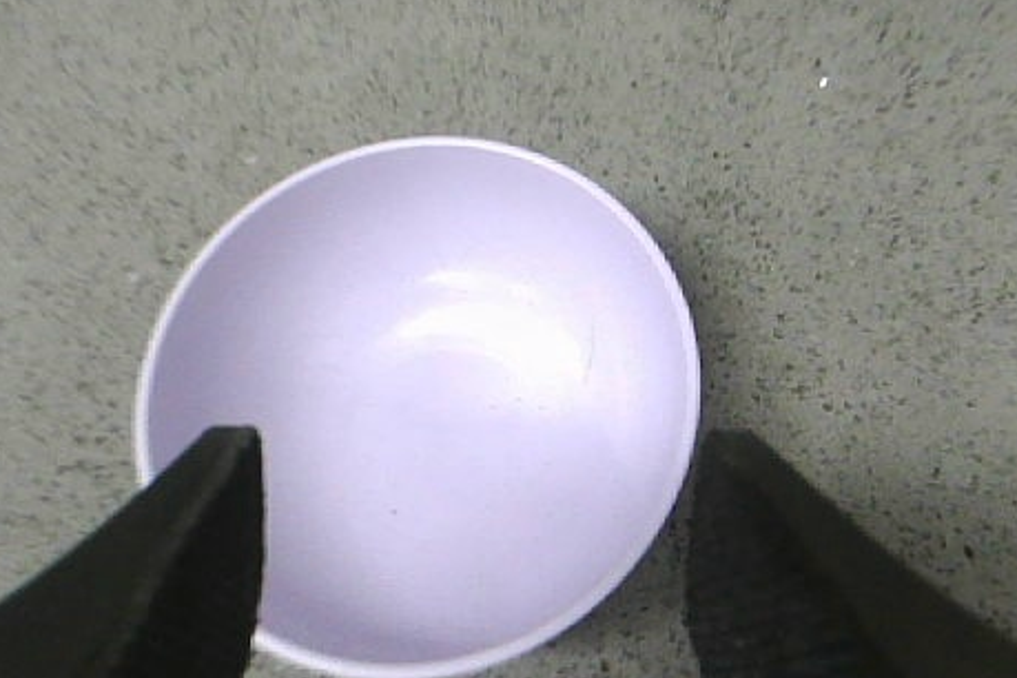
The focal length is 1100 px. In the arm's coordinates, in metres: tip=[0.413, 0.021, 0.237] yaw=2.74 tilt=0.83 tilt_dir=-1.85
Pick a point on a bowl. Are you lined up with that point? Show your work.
Bowl: at (448, 331)
Going straight down, the gripper lands at: (547, 635)
Error right in the image ~ -0.030 m
Error up in the image ~ 0.087 m
Image right, in the arm's axes = (cos(yaw), sin(yaw)) = (cos(2.74), sin(2.74)) = (-0.920, 0.391)
Image up, in the arm's axes = (-sin(yaw), cos(yaw)) = (-0.391, -0.920)
Move = error right * image right + error up * image up = -0.030 * (-0.920, 0.391) + 0.087 * (-0.391, -0.920) = (-0.006, -0.092) m
Target = tip + move = (0.413, 0.021) + (-0.006, -0.092) = (0.407, -0.071) m
Length of the move = sqrt((-0.006)**2 + (-0.092)**2) = 0.092 m
Lined up (within 0.02 m)? 0.092 >= 0.02, so no
